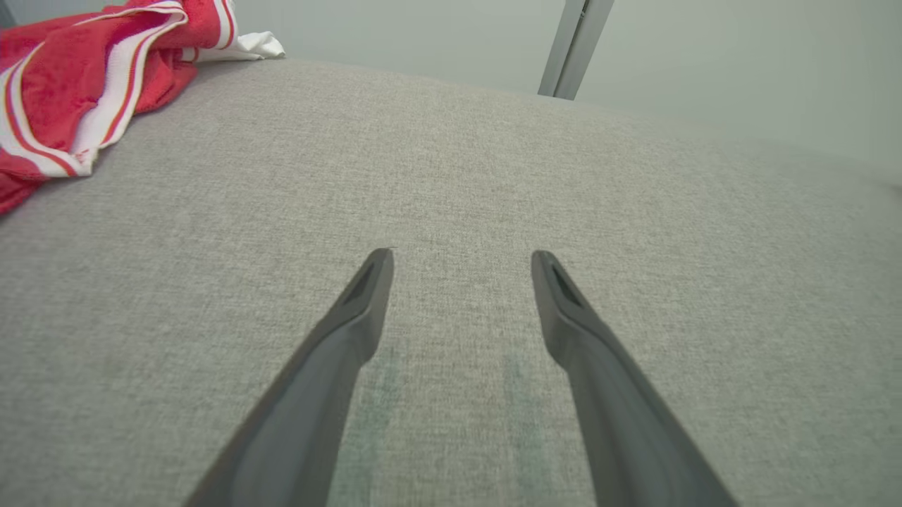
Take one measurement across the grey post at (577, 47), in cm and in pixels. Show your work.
Real size ≈ 7.7 cm
Endpoints: (553, 40), (593, 52)
Size in pixels = √((593 − 553)² + (52 − 40)²) = 42 px
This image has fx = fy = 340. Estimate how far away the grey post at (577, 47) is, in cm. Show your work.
Depth = focal length × real size ÷ size in pixels = 340 × 7.7 ÷ 42 = 62.3 cm
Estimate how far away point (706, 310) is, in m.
0.17
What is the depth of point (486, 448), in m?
0.12
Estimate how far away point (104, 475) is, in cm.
9.5
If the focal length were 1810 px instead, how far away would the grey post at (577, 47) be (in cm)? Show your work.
Depth = focal length × real size ÷ size in pixels = 1810 × 7.7 ÷ 42 = 331.8 cm
